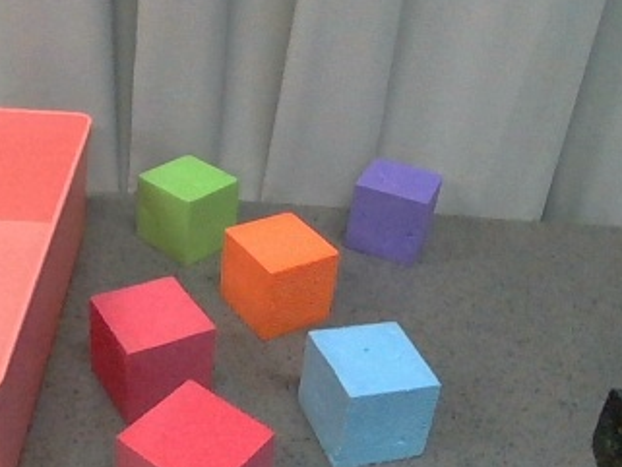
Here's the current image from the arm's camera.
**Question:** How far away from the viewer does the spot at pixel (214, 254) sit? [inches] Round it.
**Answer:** 25 inches, roughly.

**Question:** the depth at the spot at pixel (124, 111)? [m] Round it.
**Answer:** Around 0.69 metres.

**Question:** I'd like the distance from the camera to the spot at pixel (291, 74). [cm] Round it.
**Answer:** Estimated at 66 centimetres.

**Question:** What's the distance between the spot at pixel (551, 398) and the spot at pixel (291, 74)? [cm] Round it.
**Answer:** It's about 32 centimetres.

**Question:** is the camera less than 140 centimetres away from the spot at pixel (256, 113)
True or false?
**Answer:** True.

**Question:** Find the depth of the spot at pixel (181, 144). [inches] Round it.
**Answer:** It's roughly 27 inches from the lens.

